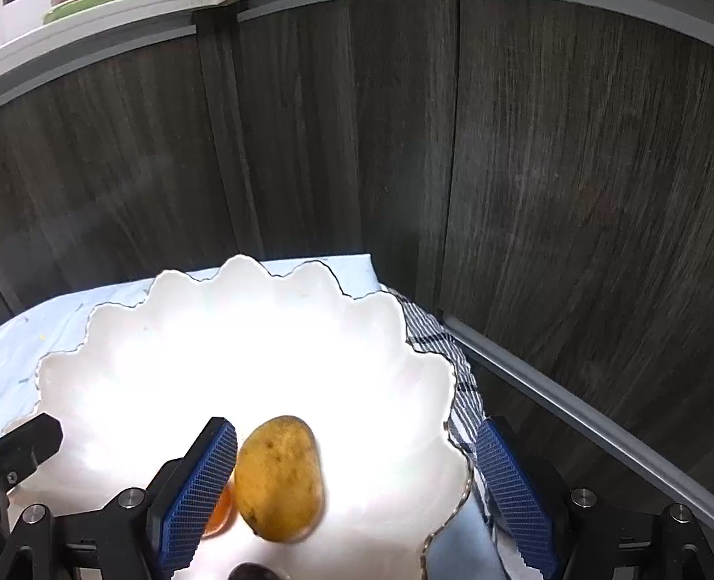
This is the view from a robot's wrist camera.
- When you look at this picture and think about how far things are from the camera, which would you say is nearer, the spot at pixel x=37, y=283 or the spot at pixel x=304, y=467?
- The spot at pixel x=304, y=467.
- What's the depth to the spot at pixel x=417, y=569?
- 11.8 cm.
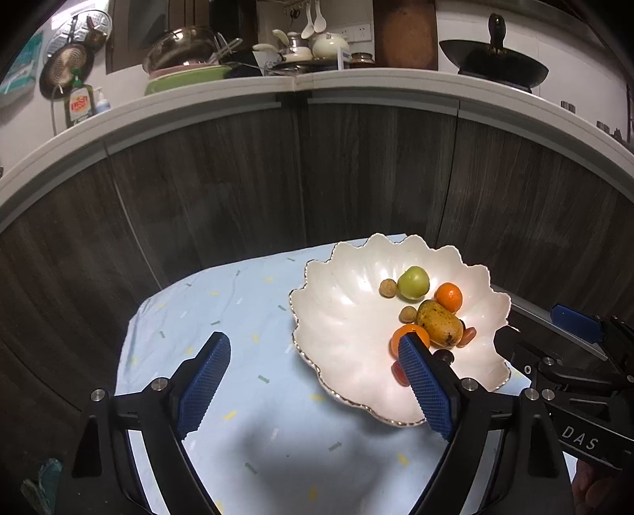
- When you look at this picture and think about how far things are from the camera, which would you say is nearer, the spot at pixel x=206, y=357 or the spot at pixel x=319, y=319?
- The spot at pixel x=206, y=357.
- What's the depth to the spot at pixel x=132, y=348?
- 28.1 cm.
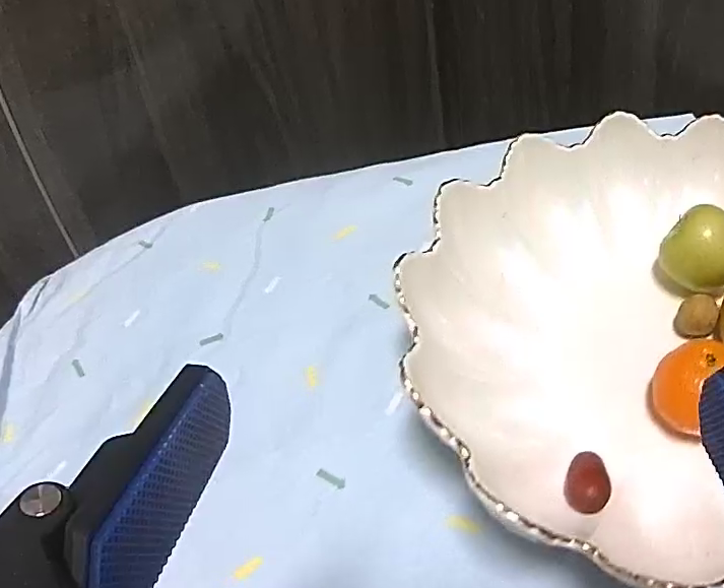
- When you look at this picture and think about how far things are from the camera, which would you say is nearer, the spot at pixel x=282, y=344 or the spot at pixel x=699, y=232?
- The spot at pixel x=699, y=232.
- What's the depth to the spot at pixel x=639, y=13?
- 44.4 cm.
